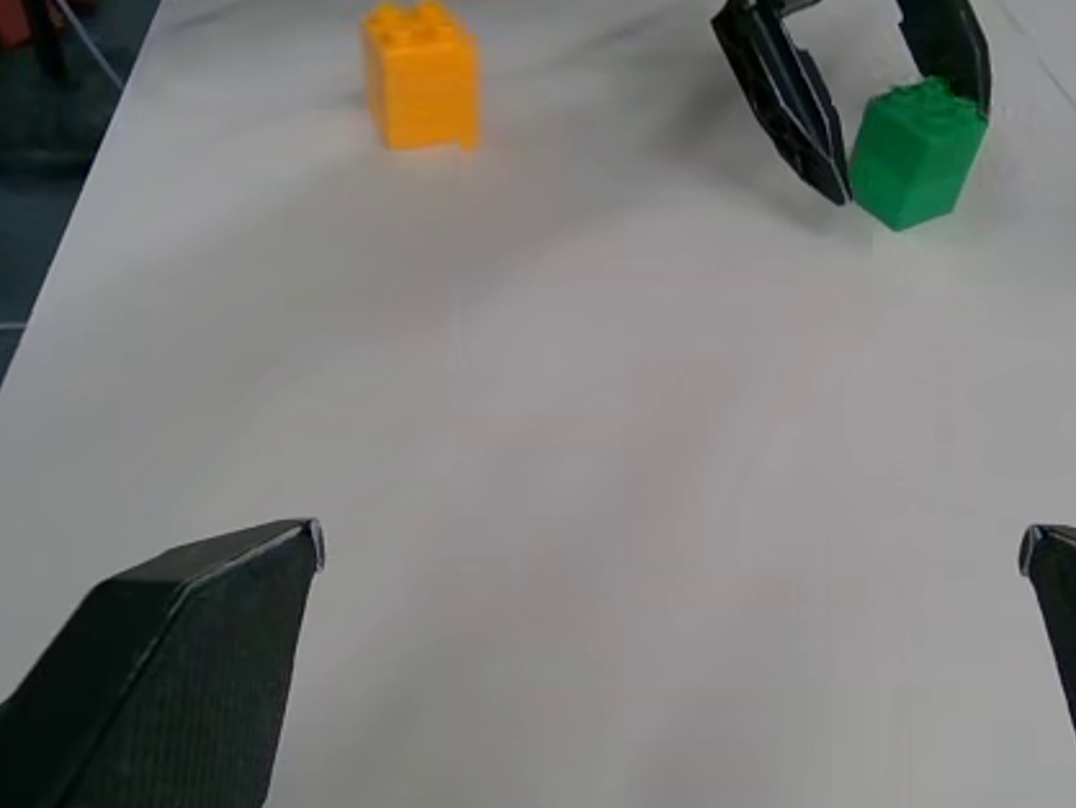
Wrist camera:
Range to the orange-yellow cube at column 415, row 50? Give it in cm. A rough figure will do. In this image, the depth of the orange-yellow cube at column 415, row 50 is roughly 34 cm.
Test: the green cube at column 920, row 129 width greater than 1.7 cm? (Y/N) Y
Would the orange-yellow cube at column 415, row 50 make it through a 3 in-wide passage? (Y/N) Y
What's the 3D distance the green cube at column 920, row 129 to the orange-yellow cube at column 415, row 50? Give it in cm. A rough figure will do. The 3D distance between the green cube at column 920, row 129 and the orange-yellow cube at column 415, row 50 comes to 17 cm.
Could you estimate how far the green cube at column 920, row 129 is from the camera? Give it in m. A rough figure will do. The green cube at column 920, row 129 has a depth from the camera of 0.34 m.
